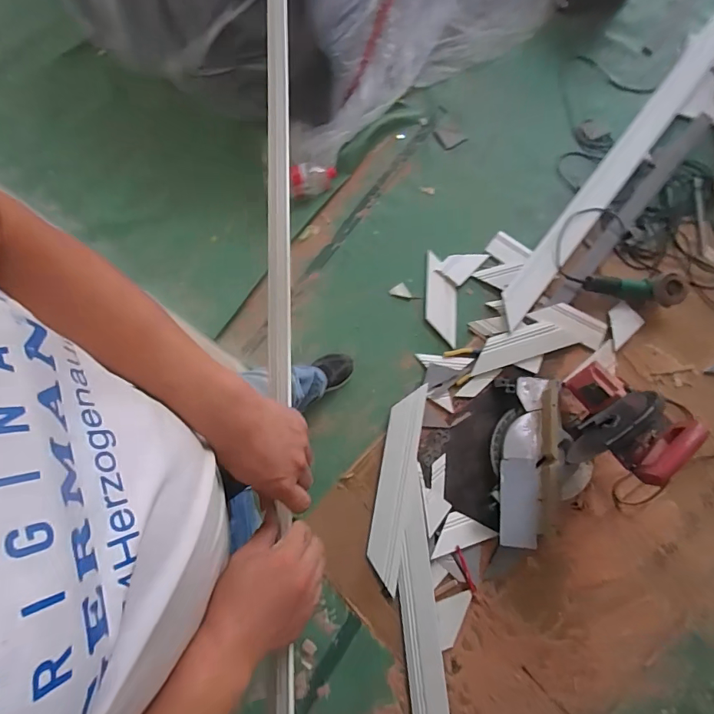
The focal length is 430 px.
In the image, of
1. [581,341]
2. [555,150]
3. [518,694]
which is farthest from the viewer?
[555,150]

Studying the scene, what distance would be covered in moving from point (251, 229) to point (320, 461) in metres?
0.823

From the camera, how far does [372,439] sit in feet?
4.405

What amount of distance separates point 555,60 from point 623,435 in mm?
1457

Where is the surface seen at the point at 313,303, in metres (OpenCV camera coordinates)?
(-0.146, -0.179, 1.456)

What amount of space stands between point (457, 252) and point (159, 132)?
1.127m

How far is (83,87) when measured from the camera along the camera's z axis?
1.650 metres

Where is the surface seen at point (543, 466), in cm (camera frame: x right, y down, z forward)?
(52.5, 30.7, 121.9)

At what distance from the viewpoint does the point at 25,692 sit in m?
0.174

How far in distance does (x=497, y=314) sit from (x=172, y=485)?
128.0cm

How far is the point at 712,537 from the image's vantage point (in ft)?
4.212

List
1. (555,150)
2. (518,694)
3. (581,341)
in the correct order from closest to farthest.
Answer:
(518,694) → (581,341) → (555,150)

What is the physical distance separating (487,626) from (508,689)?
0.161 meters

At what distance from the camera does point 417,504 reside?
126.9 cm

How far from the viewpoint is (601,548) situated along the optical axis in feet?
4.089

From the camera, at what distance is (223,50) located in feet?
4.448

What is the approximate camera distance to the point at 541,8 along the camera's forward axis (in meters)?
1.602

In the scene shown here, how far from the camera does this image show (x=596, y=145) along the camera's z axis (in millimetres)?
1569

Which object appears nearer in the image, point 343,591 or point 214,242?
point 343,591

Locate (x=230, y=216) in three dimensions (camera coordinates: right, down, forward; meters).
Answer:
(-0.440, -0.488, 1.511)

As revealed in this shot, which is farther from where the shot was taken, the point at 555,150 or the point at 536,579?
the point at 555,150

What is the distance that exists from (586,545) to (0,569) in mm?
1412

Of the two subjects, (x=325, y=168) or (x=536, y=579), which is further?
(x=325, y=168)
